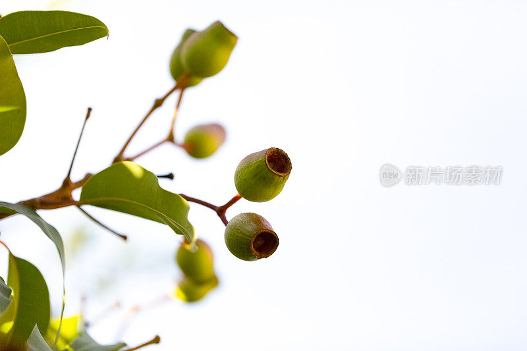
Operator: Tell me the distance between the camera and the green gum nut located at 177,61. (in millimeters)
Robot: About 362 mm.
